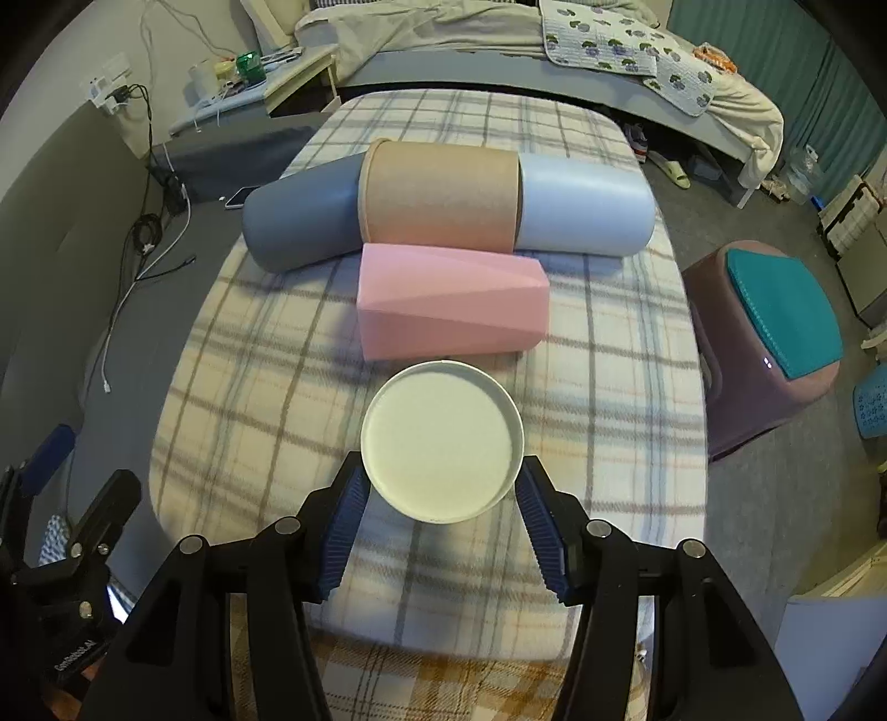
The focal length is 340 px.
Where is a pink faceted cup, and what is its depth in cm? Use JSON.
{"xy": [452, 303], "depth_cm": 16.2}
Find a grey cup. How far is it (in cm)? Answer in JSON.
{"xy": [300, 225], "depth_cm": 19.2}
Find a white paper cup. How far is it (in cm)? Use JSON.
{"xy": [442, 441], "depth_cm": 10.7}
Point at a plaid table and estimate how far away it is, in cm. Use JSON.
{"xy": [266, 355], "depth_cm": 21.2}
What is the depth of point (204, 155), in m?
0.491
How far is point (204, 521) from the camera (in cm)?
16.7
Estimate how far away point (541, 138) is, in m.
0.309
